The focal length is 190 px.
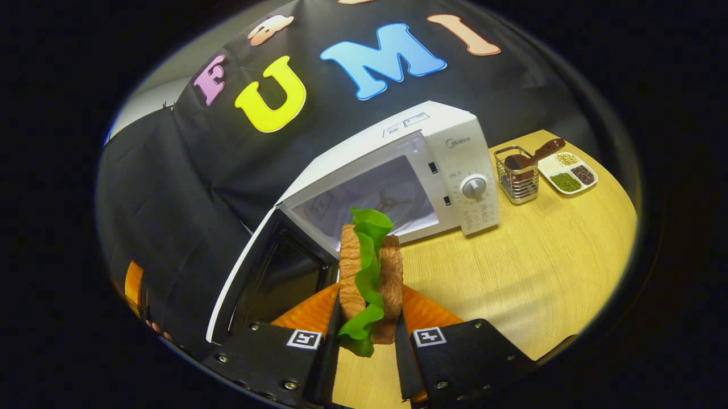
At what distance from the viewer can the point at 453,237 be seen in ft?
1.093

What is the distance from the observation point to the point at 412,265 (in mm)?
333

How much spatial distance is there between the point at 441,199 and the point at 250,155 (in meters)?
0.777

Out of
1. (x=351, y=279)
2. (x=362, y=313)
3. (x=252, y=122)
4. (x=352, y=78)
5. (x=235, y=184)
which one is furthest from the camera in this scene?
(x=235, y=184)

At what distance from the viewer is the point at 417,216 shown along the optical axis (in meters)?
0.371

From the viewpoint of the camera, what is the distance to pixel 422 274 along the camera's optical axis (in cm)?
30.6

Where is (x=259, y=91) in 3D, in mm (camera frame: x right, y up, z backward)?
(-417, 522, -480)

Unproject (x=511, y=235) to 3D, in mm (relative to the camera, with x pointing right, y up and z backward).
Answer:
(269, -56, -256)

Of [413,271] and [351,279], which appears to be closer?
[351,279]

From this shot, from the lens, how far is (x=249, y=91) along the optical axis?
47.2 centimetres

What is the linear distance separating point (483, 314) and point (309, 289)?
12.24 inches

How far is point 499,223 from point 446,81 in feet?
1.721

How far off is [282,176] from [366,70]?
0.576 m

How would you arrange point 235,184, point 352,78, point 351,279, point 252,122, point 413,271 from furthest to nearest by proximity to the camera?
point 235,184
point 252,122
point 352,78
point 413,271
point 351,279

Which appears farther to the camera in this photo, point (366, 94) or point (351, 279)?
point (366, 94)

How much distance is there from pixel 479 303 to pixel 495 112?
0.662 m

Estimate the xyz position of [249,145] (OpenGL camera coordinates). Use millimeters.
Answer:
(-505, 314, -628)

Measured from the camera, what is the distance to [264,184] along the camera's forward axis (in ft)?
2.437

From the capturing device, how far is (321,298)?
0.370 feet

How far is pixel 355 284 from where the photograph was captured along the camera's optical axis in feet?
0.363

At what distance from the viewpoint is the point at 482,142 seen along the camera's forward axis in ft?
0.658

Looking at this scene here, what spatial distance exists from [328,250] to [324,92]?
0.567 m

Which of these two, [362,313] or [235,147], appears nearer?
[362,313]
